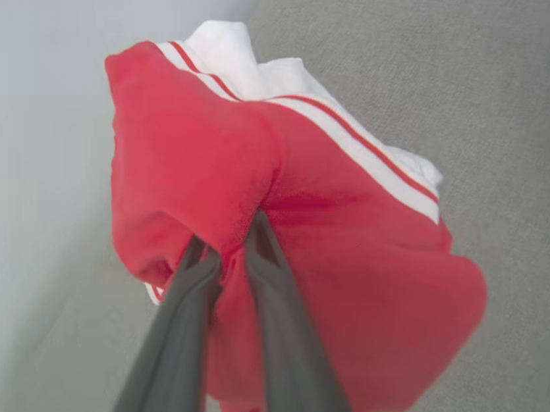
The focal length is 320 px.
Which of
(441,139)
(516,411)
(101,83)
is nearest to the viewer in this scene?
(516,411)

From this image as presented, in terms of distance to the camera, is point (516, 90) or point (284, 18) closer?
point (516, 90)

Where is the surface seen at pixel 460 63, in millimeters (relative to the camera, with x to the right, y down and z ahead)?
(207, -160, 366)

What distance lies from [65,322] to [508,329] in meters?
0.500

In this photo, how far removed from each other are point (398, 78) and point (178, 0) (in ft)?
1.215

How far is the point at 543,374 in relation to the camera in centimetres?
28.6

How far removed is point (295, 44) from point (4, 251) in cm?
52.2

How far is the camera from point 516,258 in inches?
12.12

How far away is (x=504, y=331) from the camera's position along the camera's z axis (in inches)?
11.67

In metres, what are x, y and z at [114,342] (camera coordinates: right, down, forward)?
(-0.191, 0.164, 0.374)

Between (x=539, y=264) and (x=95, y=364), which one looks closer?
(x=539, y=264)

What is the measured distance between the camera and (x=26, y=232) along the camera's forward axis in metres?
0.463

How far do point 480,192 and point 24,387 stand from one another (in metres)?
0.601

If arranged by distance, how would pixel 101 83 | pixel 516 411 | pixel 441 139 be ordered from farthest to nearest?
pixel 101 83
pixel 441 139
pixel 516 411

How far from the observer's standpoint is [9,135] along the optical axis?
1.257ft

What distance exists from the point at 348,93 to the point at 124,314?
379 mm

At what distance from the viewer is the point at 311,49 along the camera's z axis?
0.422 m

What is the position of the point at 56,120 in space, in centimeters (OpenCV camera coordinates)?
(-30.8, -12.2, 42.5)

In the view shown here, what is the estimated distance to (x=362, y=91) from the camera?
38.1 cm

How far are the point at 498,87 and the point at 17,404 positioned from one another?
2.313 ft

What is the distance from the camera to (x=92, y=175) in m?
0.514

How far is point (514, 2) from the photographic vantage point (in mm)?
376

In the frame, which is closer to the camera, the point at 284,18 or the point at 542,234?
the point at 542,234
